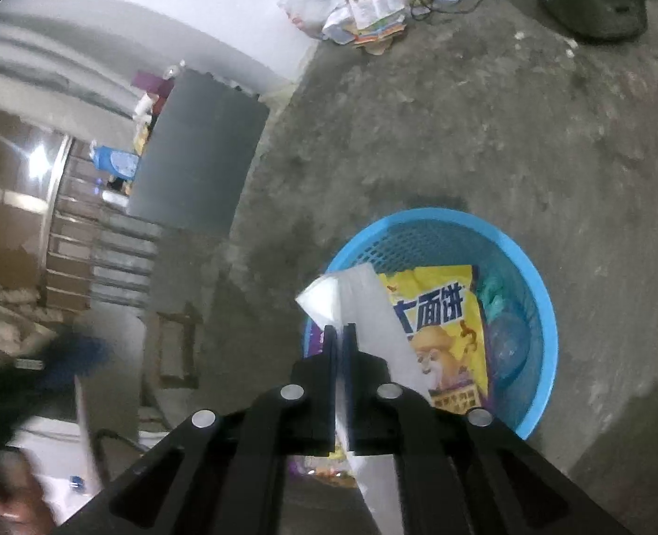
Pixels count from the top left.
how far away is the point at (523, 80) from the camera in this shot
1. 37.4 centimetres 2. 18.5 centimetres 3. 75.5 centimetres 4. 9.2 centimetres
1

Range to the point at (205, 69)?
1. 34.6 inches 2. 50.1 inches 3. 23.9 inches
1

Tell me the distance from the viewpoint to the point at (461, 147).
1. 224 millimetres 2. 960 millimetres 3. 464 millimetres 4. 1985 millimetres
3

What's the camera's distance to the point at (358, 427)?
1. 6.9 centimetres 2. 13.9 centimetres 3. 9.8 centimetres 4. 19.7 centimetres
1

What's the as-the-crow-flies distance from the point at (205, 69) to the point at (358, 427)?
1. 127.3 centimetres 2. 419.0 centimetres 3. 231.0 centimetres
1

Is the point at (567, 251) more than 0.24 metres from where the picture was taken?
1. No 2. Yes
2

